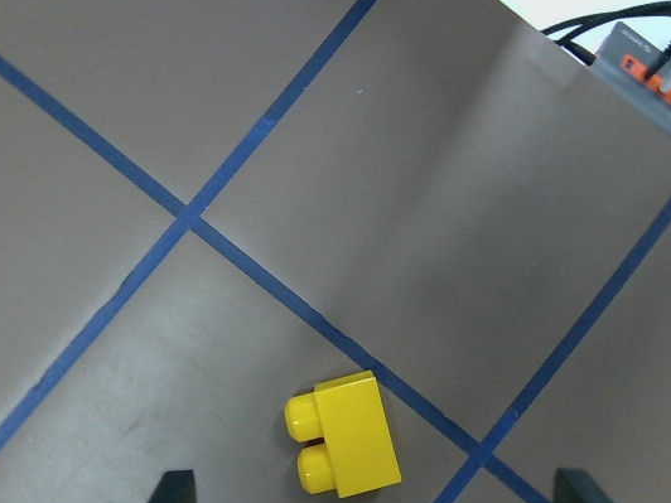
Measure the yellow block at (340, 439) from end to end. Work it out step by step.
Real span ~ 6.5 cm
Opposite edges: (326, 382), (355, 494)
Span in pixels = sqrt((355 - 326)**2 + (494 - 382)**2) = 116 px
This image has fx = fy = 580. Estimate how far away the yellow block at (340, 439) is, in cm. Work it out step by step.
Distance = focal length * real span / span in pixels = 580 * 6.5 / 116 = 32.5 cm
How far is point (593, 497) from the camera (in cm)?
12.8
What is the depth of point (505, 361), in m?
0.376
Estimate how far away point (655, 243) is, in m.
0.385
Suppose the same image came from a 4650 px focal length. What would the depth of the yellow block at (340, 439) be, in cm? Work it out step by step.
Distance = focal length * real span / span in pixels = 4650 * 6.5 / 116 = 260.6 cm
